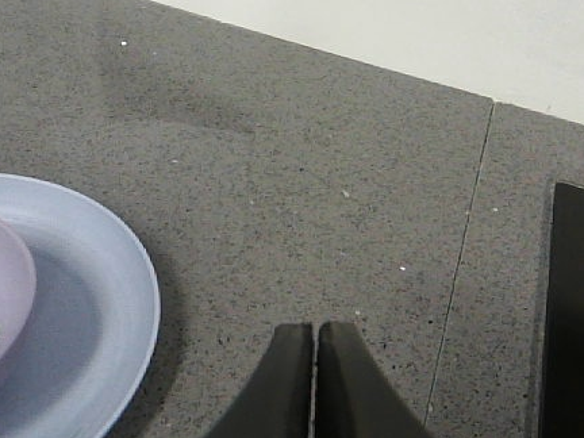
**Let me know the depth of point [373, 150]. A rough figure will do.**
Looks like 0.52 m.

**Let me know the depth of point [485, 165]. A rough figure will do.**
Looks like 0.52 m.

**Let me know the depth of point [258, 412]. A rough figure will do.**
Looks like 0.09 m.

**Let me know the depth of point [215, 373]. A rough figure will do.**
Looks like 0.36 m.

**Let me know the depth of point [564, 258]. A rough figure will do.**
Looks like 0.45 m.

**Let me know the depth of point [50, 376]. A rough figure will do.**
Looks like 0.35 m.

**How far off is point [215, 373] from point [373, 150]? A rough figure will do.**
Roughly 0.23 m.

